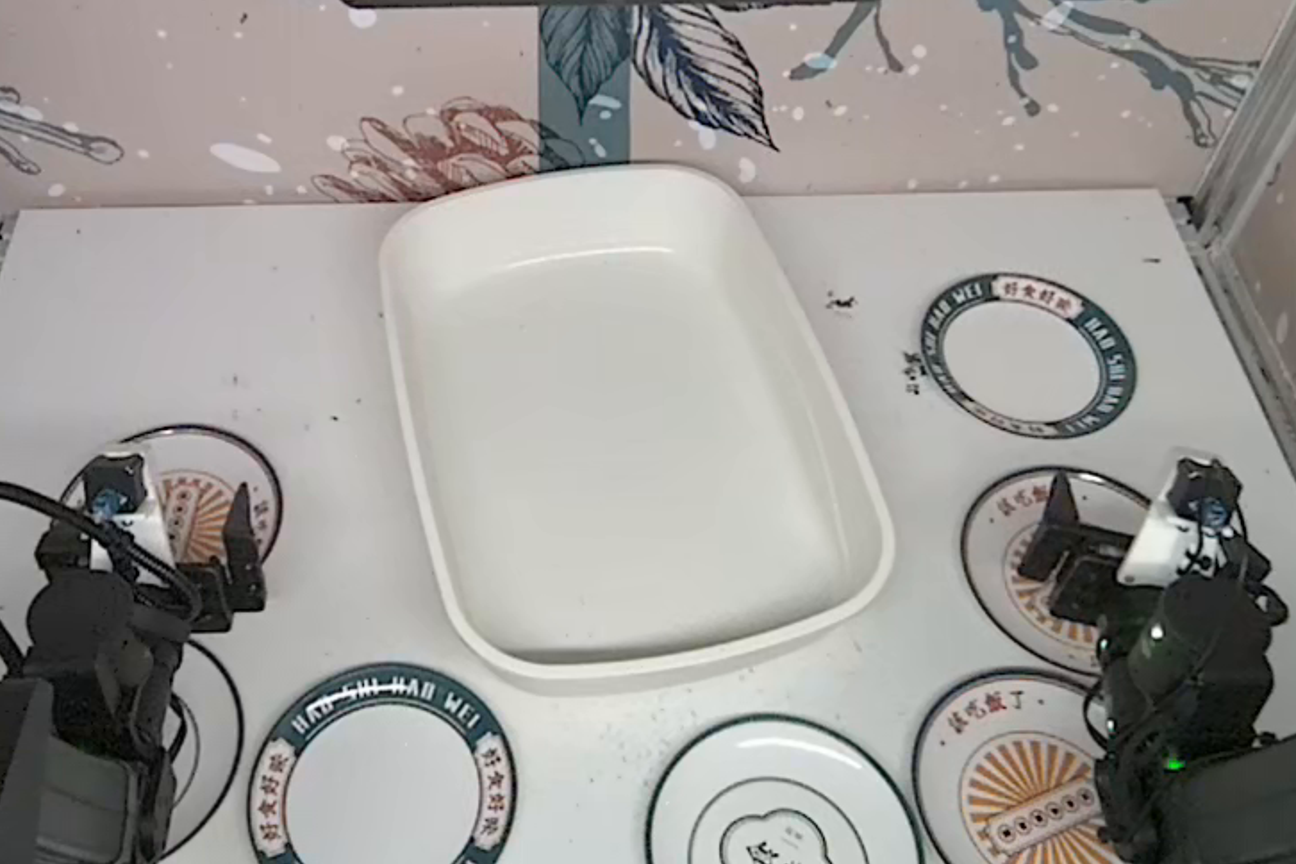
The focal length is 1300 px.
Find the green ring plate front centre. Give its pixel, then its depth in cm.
(382, 798), 88.2 cm
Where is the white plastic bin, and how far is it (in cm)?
(631, 429), 108.0 cm
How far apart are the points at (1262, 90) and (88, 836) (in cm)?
112.0
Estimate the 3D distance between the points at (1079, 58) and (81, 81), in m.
0.885
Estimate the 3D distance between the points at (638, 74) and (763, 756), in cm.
59.9
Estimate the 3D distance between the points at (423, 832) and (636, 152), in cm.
64.1
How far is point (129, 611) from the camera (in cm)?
71.9
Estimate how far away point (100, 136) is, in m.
1.211
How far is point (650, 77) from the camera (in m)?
1.174
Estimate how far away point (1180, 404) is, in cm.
109.9
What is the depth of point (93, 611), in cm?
71.9
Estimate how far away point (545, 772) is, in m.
0.896
